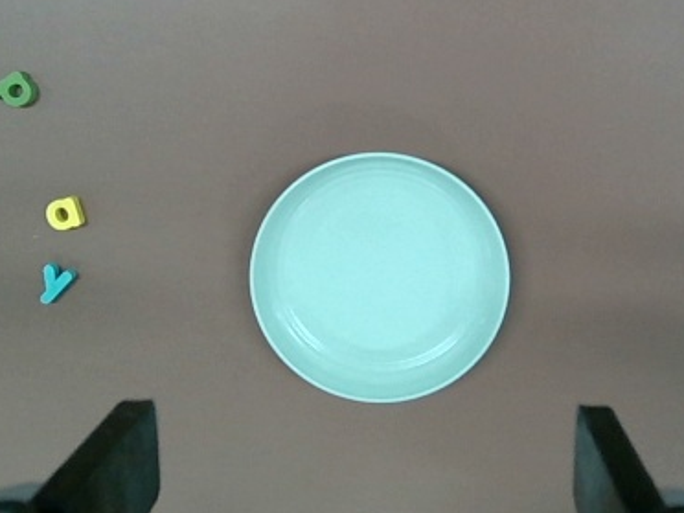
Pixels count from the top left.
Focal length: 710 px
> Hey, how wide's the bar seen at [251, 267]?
not in this picture
